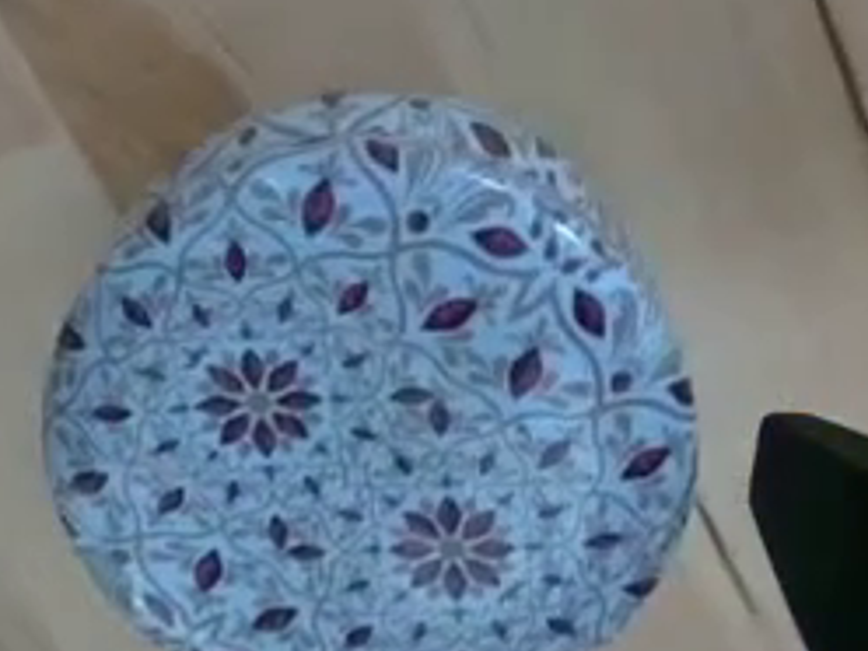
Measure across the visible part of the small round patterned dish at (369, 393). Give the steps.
True size ≈ 5.6 cm
Edge pixels: (120, 608), (618, 235)
Apparent size = √((618 − 120)² + (608 − 235)²) = 622 px
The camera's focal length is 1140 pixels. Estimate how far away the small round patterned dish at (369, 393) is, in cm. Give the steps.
Depth = focal length × true size / apparent size = 1140 × 5.6 / 622 = 10.3 cm
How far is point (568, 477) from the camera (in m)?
0.099
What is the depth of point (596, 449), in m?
0.098
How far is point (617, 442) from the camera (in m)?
0.098
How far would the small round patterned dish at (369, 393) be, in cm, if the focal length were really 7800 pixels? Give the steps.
Depth = focal length × true size / apparent size = 7800 × 5.6 / 622 = 70.2 cm
